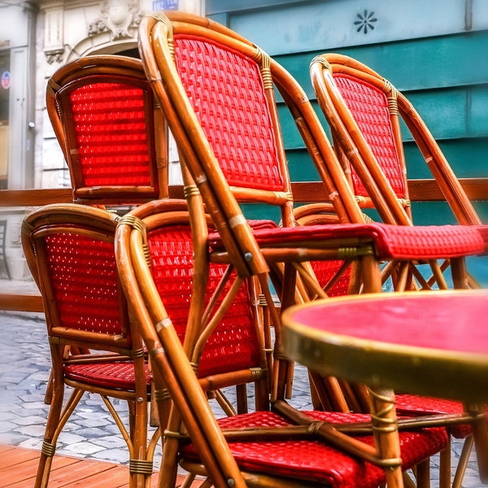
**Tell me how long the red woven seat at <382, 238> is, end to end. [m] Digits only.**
0.45

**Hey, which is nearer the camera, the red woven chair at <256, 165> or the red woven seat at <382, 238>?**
red woven seat

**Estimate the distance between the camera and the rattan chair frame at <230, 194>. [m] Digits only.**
1.92

